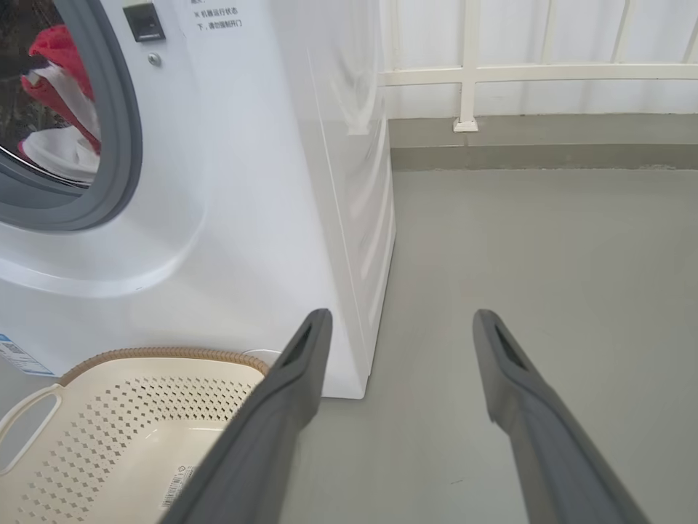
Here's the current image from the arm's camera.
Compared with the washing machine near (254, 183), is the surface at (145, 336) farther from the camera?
Yes.
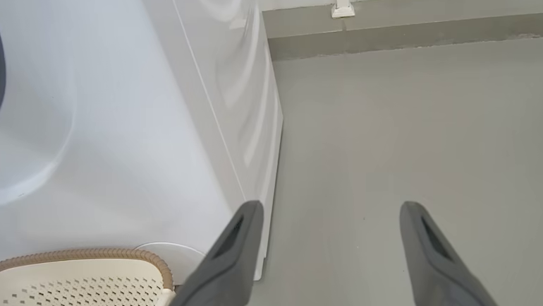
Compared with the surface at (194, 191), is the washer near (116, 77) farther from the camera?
No.
